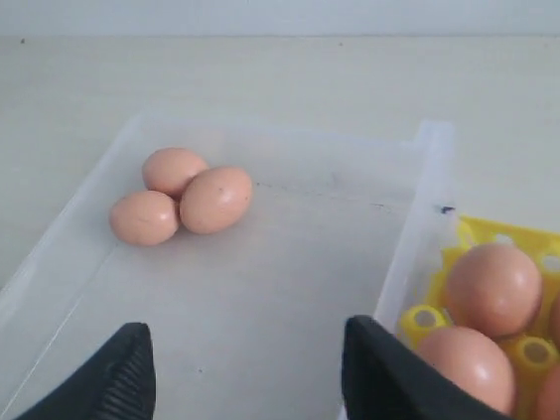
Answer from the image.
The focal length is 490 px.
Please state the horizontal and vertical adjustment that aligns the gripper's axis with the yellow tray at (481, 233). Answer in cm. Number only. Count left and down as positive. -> [-13.4, 3.0]
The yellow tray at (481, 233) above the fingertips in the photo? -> yes
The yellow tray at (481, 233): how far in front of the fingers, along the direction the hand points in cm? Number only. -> 15.1
